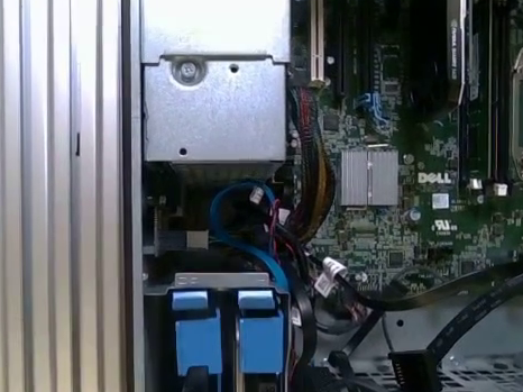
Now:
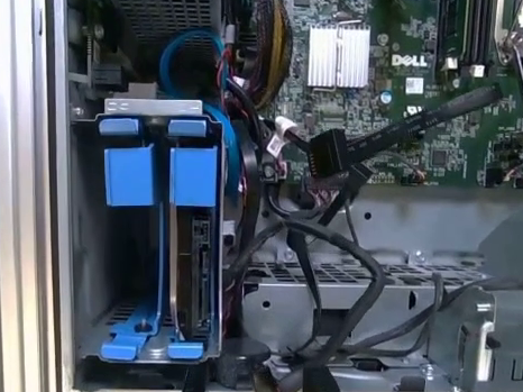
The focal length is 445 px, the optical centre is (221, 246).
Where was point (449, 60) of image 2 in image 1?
[473, 180]
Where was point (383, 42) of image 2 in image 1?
[409, 161]
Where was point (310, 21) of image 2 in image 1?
[339, 144]
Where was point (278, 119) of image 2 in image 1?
[327, 261]
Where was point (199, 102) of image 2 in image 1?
[264, 274]
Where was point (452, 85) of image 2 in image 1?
[477, 201]
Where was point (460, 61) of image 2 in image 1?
[484, 181]
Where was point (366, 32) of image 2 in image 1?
[393, 154]
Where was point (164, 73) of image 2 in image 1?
[214, 221]
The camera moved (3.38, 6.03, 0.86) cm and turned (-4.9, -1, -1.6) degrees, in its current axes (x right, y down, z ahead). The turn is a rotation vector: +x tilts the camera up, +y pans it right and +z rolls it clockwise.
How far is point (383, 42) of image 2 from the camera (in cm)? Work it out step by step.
In image 1: (409, 161)
Lens distortion: small
Without the rotation = (409, 161) rotated by (4.9, 1, 1.6) degrees = (425, 126)
Shift in y = 126 - 42 = 84 px
Pixels from centre = 126 - 246 = -120 px
Depth = (focal length * move down - pixels from centre * move ahead) / shift = (445 * 6.03 - (-120) * 0.86) / 84 = (2683.35 - (-103.2)) / 84 = 2786.55 / 84 = 33.2 cm
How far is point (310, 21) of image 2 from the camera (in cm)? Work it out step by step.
In image 1: (339, 144)
Lens distortion: small
Without the rotation = (339, 144) rotated by (4.9, 1, 1.6) degrees = (354, 106)
Shift in y = 106 - 21 = 85 px
Pixels from centre = 106 - 246 = -140 px
Depth = (focal length * move down - pixels from centre * move ahead) / shift = (445 * 6.03 - (-140) * 0.86) / 85 = (2683.35 - (-120.4)) / 85 = 2803.75 / 85 = 33.0 cm
